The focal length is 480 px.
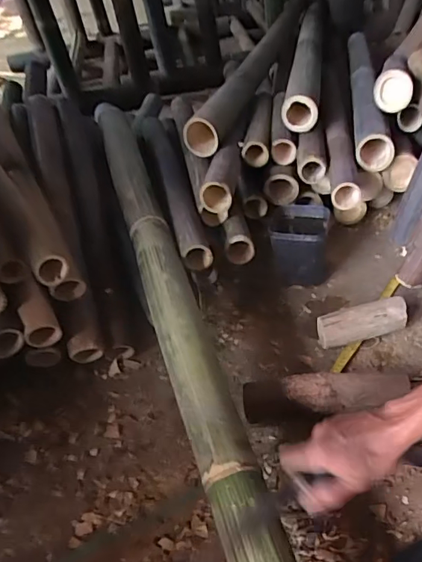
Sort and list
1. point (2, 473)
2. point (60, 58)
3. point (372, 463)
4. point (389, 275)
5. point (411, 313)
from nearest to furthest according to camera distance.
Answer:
point (372, 463)
point (2, 473)
point (411, 313)
point (389, 275)
point (60, 58)

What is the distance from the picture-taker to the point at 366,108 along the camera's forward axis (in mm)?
1008

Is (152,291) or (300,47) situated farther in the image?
(300,47)

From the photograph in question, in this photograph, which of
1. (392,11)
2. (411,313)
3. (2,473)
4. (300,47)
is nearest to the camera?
(2,473)

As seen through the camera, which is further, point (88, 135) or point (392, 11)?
point (392, 11)

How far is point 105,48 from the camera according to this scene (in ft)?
6.965

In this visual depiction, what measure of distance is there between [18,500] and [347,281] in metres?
0.674

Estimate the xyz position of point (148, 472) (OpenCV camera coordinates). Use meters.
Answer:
(-0.089, 0.283, 0.689)

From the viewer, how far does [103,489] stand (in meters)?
0.680

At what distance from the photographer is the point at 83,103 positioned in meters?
1.695

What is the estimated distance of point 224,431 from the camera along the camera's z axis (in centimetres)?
55.9

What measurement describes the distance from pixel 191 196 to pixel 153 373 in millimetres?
369

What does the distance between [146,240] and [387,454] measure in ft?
1.712

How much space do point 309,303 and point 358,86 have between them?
57.9cm

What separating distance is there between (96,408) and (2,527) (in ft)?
0.697

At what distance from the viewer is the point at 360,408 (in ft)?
2.206

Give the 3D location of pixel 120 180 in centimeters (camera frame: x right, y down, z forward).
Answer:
(-16.9, -18.8, 102.3)

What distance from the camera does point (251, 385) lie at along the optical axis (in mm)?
713

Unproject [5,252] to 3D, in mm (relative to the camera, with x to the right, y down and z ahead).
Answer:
(-306, -35, 799)

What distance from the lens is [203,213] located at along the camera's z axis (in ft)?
3.036

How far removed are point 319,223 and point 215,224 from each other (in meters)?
0.205

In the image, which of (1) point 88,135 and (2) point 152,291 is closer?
(2) point 152,291

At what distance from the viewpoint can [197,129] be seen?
0.966 meters
